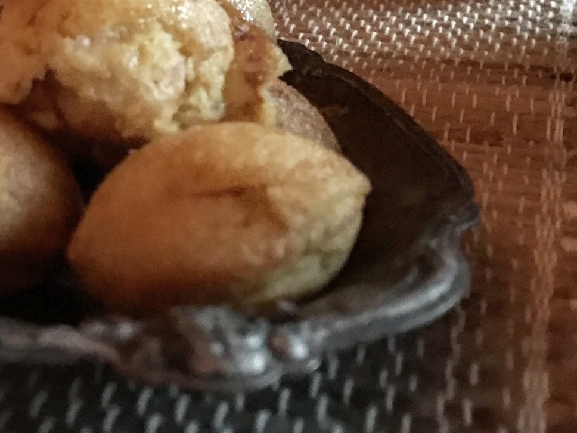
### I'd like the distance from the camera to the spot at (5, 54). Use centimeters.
Approx. 38.6 centimeters.

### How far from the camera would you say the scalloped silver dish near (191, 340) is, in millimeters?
Approx. 313 millimeters.

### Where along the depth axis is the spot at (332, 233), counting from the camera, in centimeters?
Approx. 34.9 centimeters.

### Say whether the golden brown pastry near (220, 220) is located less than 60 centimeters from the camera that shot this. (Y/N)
Y.

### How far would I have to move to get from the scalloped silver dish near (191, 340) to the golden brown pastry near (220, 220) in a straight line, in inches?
Approx. 1.4 inches.

